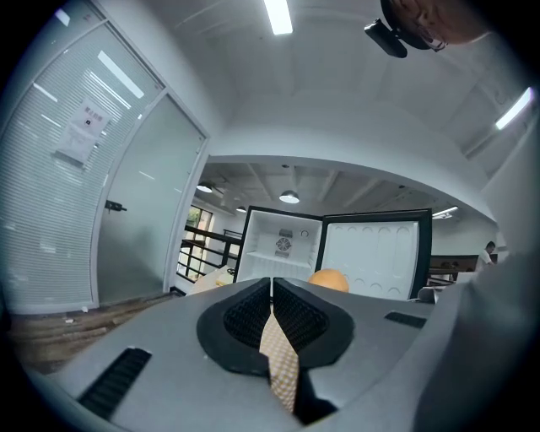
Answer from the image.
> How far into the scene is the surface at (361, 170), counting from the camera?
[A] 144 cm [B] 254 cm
[A]
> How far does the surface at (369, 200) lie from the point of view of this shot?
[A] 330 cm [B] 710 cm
[A]
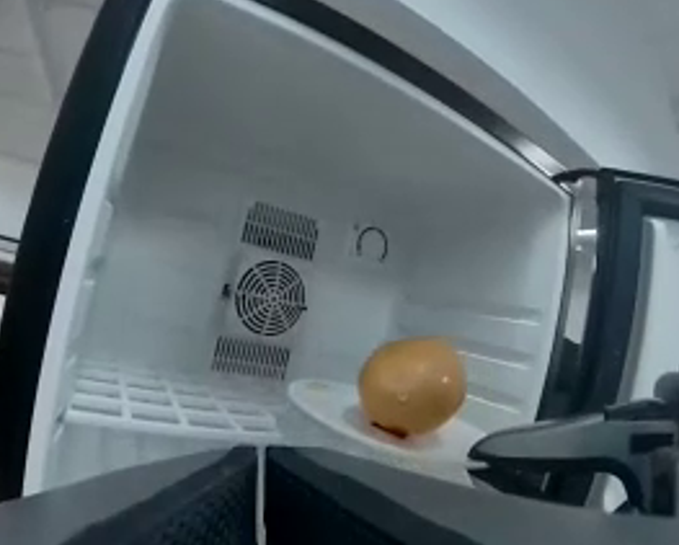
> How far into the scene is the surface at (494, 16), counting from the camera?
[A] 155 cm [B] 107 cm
[A]
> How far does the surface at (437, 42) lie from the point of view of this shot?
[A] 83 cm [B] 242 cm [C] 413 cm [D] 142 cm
[D]
